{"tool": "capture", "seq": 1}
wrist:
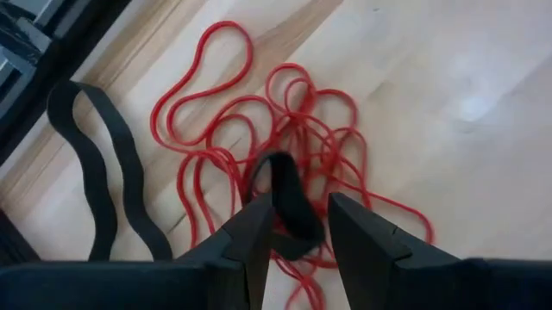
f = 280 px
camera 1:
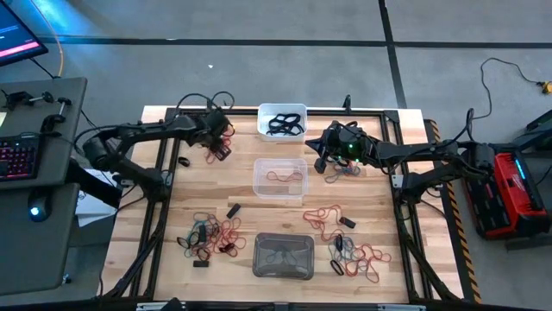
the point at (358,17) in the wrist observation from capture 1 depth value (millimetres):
143
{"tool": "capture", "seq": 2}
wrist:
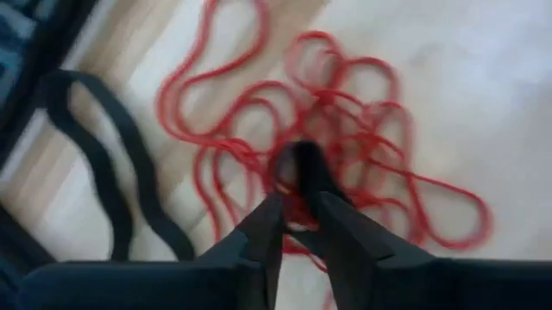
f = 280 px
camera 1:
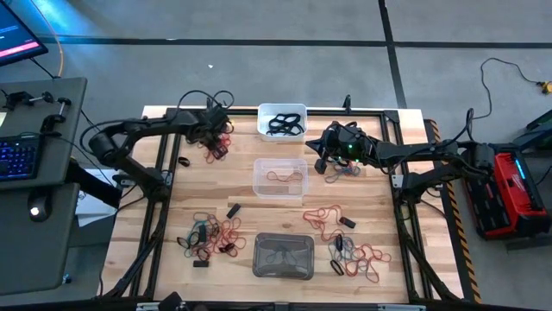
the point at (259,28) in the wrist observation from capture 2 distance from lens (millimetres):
131
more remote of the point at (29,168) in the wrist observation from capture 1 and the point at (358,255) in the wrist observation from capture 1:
point at (29,168) in the wrist observation from capture 1
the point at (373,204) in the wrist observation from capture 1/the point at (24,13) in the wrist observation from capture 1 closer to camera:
point at (373,204) in the wrist observation from capture 1
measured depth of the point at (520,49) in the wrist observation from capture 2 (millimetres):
110
